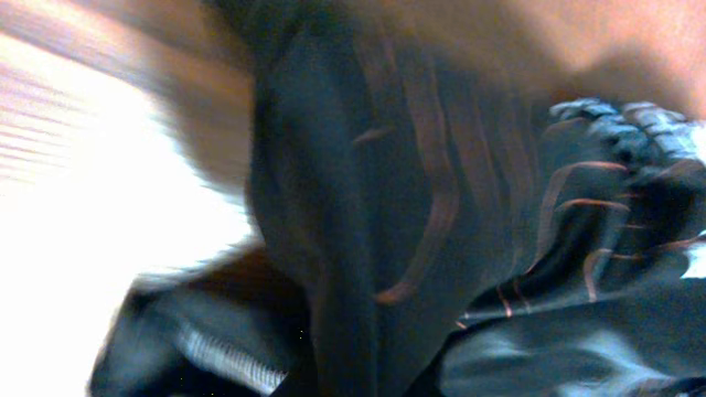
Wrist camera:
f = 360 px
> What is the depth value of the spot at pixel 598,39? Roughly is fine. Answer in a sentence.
It's 0.11 meters away.
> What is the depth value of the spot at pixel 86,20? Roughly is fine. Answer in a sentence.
It's 0.08 meters away.
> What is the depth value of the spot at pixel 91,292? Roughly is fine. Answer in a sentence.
It's 0.11 meters away.
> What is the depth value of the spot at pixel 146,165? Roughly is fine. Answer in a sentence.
It's 0.10 meters away.
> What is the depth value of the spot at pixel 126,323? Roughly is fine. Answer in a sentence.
It's 0.12 meters away.
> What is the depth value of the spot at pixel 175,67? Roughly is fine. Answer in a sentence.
It's 0.09 meters away.
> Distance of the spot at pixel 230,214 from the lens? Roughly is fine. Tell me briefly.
Maybe 0.11 meters.
